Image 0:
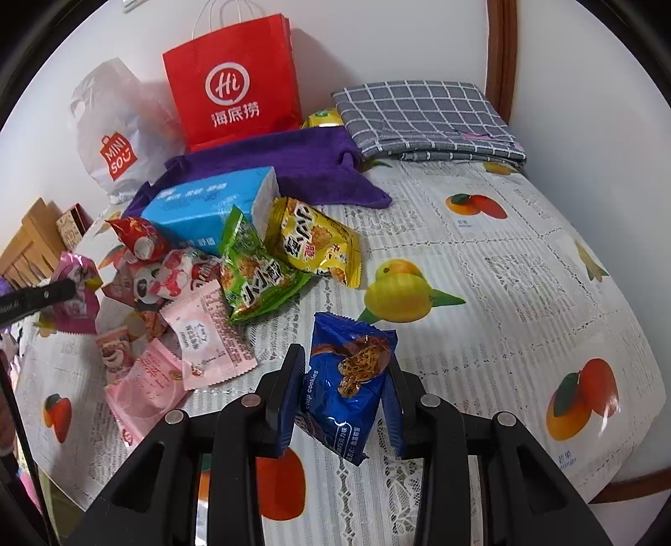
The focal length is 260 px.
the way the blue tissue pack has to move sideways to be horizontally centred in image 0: right.
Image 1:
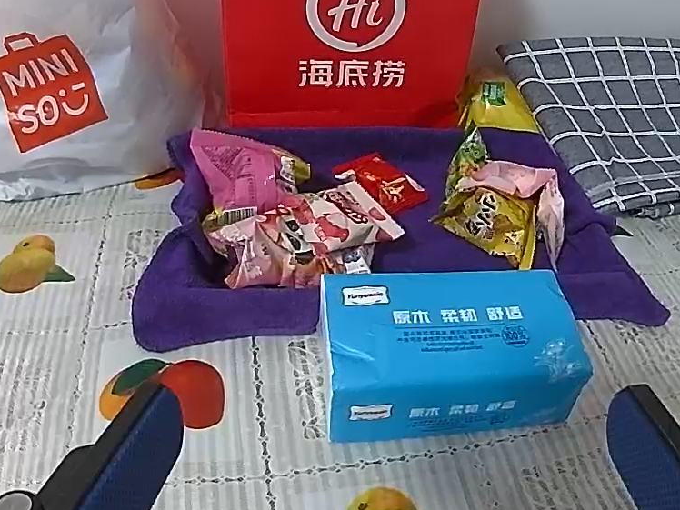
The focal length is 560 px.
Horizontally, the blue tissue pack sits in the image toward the right.
